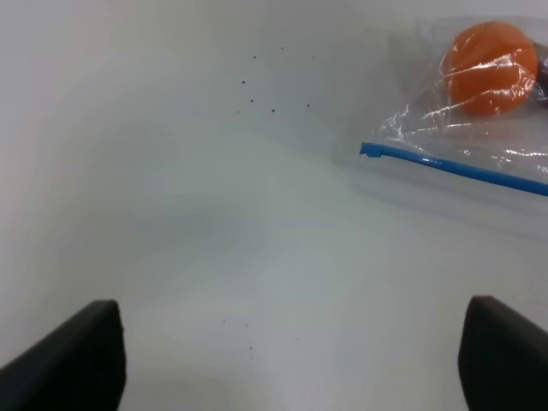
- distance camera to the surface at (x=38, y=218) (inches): 16
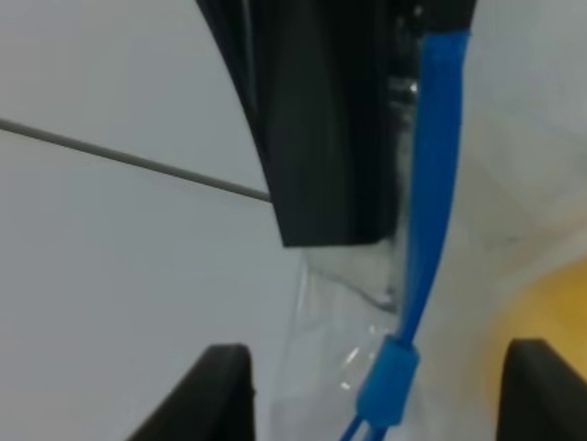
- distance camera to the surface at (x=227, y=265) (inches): 22
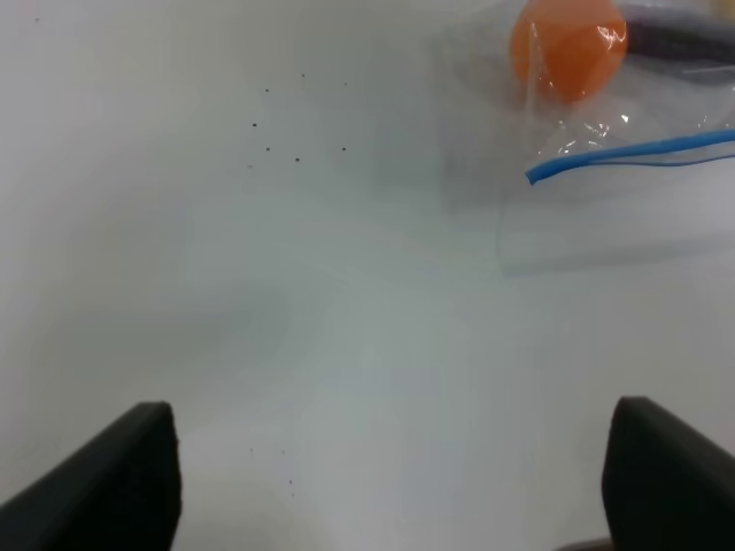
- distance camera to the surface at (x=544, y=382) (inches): 14
